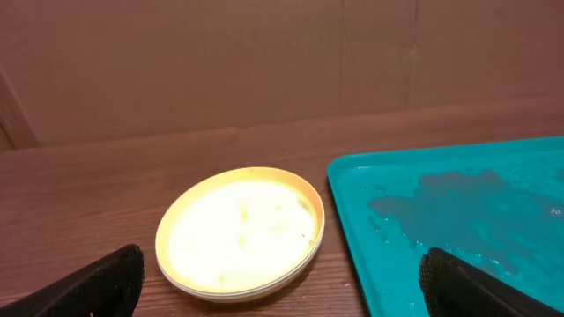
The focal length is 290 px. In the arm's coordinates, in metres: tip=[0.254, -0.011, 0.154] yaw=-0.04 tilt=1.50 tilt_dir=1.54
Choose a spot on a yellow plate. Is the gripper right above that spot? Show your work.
Yellow plate: pixel (269, 177)
Spot straight below the gripper: below the picture
Offset right in the picture ≈ -0.029 m
Offset up in the picture ≈ 0.253 m
Picture right, in the arm's axes = (cos(yaw), sin(yaw)) = (cos(-0.04), sin(-0.04)) = (0.999, -0.040)
Picture up, in the arm's axes = (-sin(yaw), cos(yaw)) = (0.040, 0.999)
Move = offset right × picture right + offset up × picture up = -0.029 × (0.999, -0.040) + 0.253 × (0.040, 0.999) = (-0.019, 0.254) m
Target = tip + move = (0.254, -0.011) + (-0.019, 0.254) = (0.235, 0.243) m
Distance to move = √((-0.019)² + 0.254²) = 0.255 m
Lined up (within 0.02 m)? 0.255 ≥ 0.02, so no
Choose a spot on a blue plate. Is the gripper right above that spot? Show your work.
Blue plate: pixel (467, 199)
Spot straight below the gripper: below the picture
Offset right in the picture ≈ 0.216 m
Offset up in the picture ≈ 0.214 m
Picture right, in the arm's axes = (cos(yaw), sin(yaw)) = (cos(-0.04), sin(-0.04)) = (0.999, -0.040)
Picture up, in the arm's axes = (-sin(yaw), cos(yaw)) = (0.040, 0.999)
Move = offset right × picture right + offset up × picture up = 0.216 × (0.999, -0.040) + 0.214 × (0.040, 0.999) = (0.224, 0.205) m
Target = tip + move = (0.254, -0.011) + (0.224, 0.205) = (0.478, 0.194) m
Distance to move = √(0.224² + 0.205²) = 0.304 m
Lined up (within 0.02 m)? 0.304 ≥ 0.02, so no
